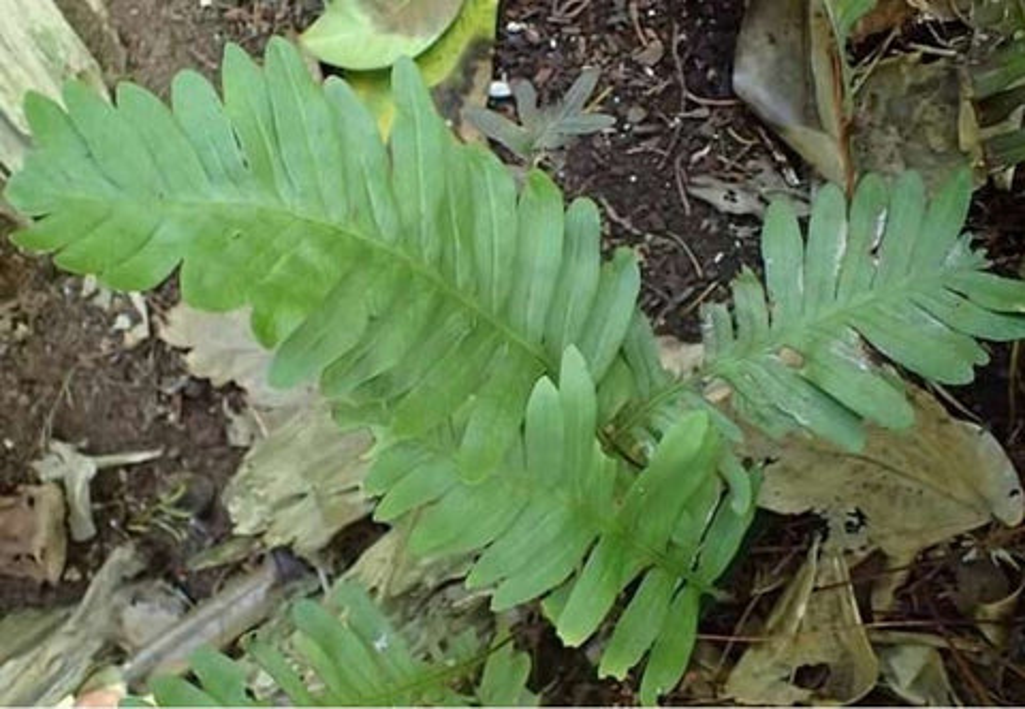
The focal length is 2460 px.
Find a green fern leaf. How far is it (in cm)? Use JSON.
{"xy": [584, 524], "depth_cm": 87.5}
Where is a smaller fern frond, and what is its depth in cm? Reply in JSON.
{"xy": [543, 118], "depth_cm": 100.6}
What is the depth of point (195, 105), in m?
0.825
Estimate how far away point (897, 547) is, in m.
0.996
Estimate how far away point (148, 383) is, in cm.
112.5
